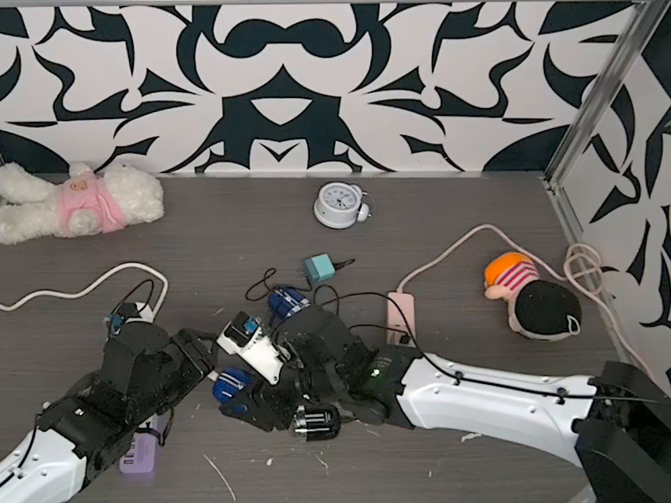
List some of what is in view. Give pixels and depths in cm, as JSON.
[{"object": "blue electric shaver white stripes", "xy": [227, 384], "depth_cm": 79.2}, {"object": "teal usb charger plug", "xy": [321, 266], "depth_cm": 105.1}, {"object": "purple power strip", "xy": [141, 457], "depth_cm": 83.7}, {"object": "pink power strip cable", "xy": [583, 264], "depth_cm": 113.3}, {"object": "small white alarm clock", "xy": [337, 204], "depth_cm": 112.6}, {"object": "white plush toy pink outfit", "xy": [28, 208], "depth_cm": 103.3}]
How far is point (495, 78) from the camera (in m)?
1.096
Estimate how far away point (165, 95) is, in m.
1.117
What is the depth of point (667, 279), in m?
0.948
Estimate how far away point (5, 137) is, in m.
1.163
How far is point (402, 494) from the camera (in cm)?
83.3
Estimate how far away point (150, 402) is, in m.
0.678
